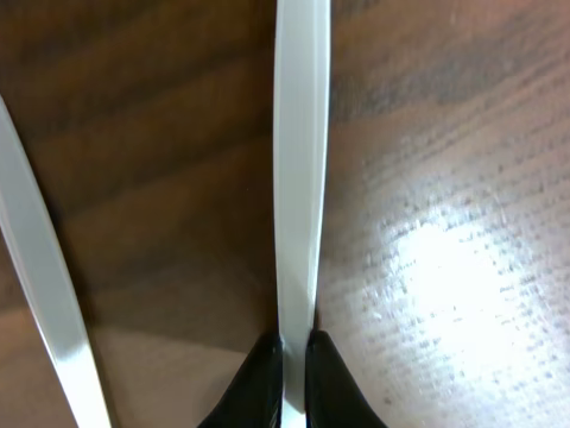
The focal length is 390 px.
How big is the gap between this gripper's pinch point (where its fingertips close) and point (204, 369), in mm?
24

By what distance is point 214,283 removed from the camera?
0.301ft

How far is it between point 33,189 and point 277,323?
0.062 meters

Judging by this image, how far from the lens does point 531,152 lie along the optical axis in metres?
0.079

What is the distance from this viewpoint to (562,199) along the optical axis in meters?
0.083

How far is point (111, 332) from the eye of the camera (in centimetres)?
9.8

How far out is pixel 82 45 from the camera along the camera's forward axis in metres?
0.071

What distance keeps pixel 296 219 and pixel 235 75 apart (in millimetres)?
32

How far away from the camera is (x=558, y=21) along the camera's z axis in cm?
6.9

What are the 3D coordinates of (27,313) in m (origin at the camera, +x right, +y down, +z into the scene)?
(-0.064, 0.025, 0.096)

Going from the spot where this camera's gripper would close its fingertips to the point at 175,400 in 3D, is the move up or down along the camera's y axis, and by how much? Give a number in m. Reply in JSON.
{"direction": "down", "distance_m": 0.018}

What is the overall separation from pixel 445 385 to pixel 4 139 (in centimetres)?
12.1

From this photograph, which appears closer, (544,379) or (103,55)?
(103,55)

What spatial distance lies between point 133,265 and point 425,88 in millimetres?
74

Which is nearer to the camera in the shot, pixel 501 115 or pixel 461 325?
pixel 501 115

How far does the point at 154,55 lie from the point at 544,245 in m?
0.093

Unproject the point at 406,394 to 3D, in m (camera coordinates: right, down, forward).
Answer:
(0.034, 0.050, 0.106)

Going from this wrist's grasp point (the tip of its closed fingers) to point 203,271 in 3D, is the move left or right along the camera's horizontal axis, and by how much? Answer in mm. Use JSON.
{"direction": "left", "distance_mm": 19}

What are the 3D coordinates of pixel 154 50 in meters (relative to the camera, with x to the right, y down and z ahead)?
(-0.024, -0.030, 0.071)

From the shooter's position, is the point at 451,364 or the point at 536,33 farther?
the point at 451,364

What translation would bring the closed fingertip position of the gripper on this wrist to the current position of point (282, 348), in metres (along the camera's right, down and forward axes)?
(-0.001, -0.001, -0.001)

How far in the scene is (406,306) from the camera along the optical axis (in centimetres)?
9.4

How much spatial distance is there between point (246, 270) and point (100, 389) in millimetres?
56

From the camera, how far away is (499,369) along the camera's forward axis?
0.335 feet

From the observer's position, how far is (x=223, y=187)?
0.268ft
